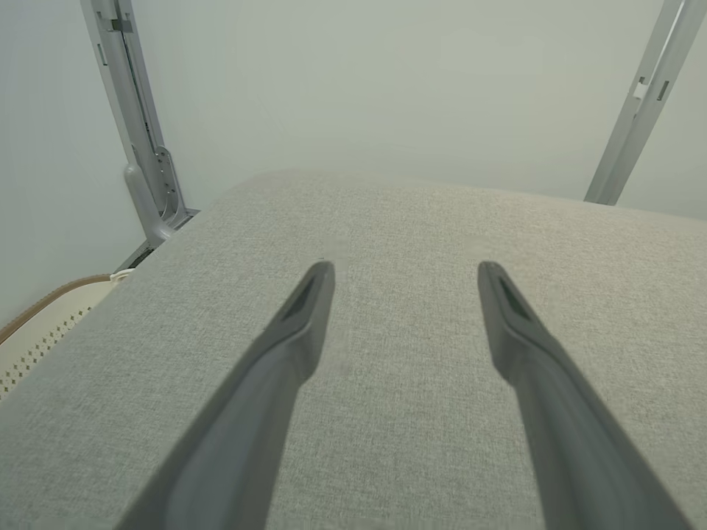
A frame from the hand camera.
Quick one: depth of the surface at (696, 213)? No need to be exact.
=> 27in.
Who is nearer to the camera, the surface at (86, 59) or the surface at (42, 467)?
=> The surface at (42, 467).
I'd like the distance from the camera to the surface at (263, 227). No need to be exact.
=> 15in.
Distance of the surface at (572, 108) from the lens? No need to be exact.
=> 24in.
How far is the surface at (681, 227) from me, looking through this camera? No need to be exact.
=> 16in.
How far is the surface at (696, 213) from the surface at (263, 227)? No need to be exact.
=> 35in.
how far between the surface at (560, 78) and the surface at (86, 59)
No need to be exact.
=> 32in.
